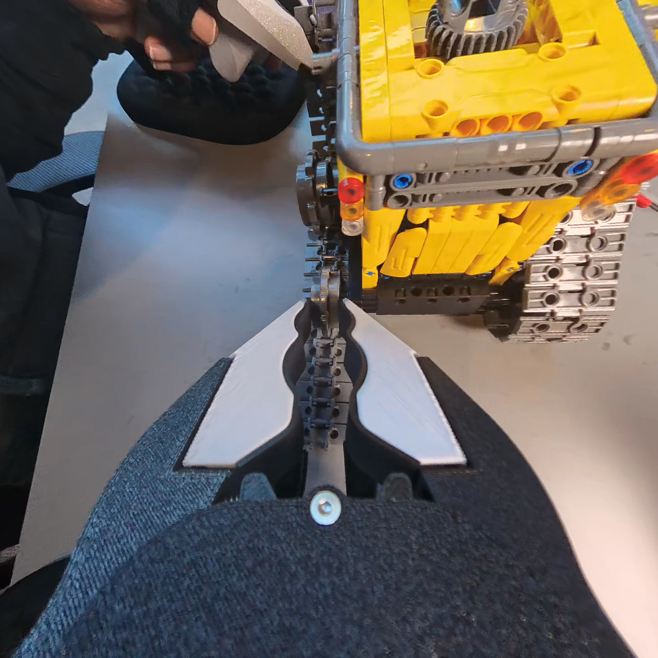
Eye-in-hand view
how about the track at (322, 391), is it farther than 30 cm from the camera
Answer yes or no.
No
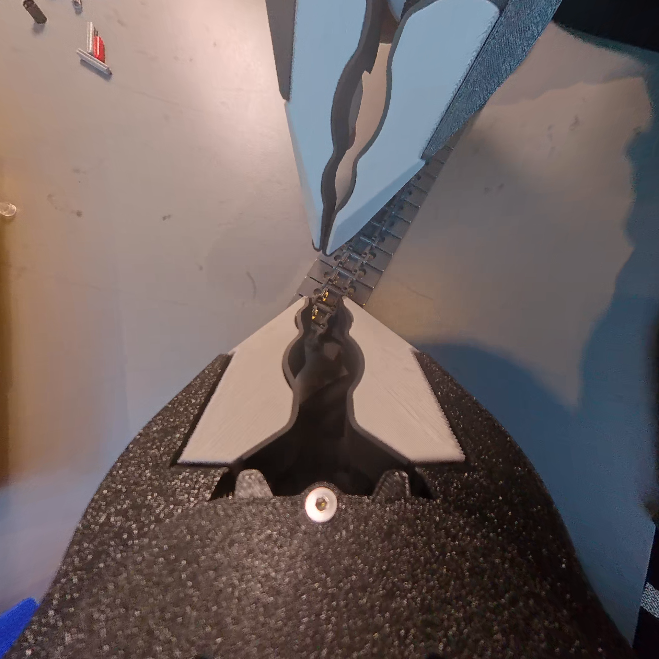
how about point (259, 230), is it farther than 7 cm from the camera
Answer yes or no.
Yes
